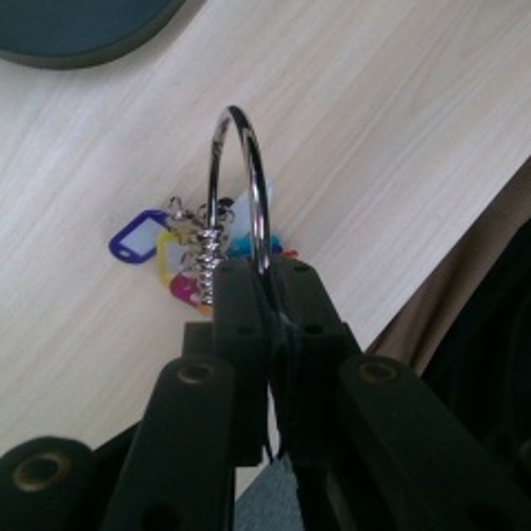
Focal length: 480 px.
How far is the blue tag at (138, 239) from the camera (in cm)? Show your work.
Real span ≈ 3.4 cm
Edge pixels: (120, 258), (165, 213)
Apparent span = √((165 - 120)² + (258 - 213)²) = 64 px
Depth = focal length × real span / apparent span = 480 × 3.4 / 64 = 25.5 cm
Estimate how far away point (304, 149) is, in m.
0.259
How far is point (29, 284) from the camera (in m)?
0.254
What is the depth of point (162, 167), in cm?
25.2
